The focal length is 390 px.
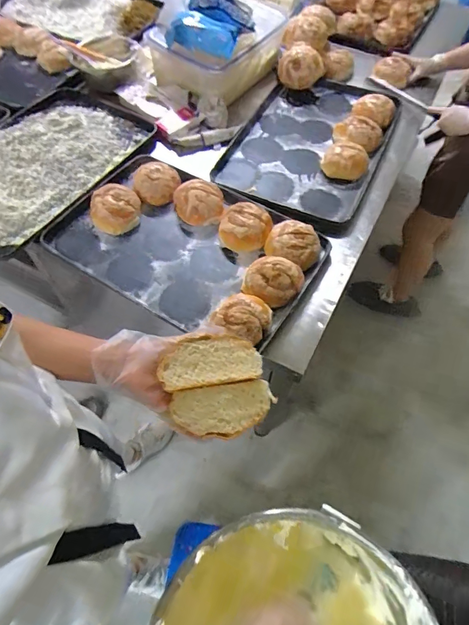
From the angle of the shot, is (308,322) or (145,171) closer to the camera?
(308,322)

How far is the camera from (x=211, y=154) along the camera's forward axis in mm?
1111

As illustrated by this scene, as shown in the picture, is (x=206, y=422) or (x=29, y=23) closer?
(x=206, y=422)

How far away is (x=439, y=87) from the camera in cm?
124.3

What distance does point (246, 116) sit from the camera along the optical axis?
1.289m

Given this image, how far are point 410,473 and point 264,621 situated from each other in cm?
103.4

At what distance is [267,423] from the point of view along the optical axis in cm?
141.9

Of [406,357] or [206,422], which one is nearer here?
[206,422]

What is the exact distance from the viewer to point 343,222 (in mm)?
935

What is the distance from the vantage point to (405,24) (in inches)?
51.26

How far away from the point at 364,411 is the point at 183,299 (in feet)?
3.005

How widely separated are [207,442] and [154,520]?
0.299m

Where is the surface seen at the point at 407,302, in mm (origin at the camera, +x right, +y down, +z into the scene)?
(714, -40, 1618)

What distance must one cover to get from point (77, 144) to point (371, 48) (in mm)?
1041

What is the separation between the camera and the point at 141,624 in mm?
1144

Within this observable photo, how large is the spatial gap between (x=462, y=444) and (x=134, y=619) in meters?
1.167

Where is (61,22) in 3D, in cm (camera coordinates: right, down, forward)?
(-61.5, -103.0, 138.9)

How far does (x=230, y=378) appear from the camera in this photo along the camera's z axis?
482 millimetres

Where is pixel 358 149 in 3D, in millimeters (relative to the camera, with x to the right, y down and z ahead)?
(325, -426, 1025)

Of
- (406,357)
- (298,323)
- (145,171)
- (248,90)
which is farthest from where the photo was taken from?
(406,357)

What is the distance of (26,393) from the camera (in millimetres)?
344

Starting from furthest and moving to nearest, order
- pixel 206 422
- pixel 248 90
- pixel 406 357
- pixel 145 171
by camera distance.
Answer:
pixel 406 357 > pixel 248 90 > pixel 145 171 > pixel 206 422

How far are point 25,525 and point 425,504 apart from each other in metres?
1.344
